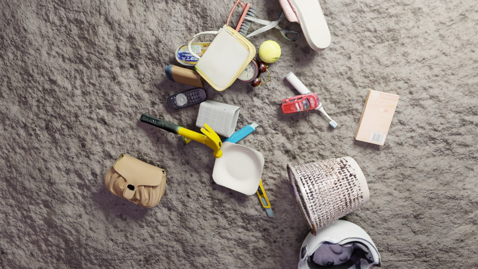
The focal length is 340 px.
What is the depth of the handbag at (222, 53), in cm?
99.4
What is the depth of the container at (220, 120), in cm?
108.0
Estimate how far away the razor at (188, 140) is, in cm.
113.4
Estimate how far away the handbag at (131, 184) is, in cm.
117.6
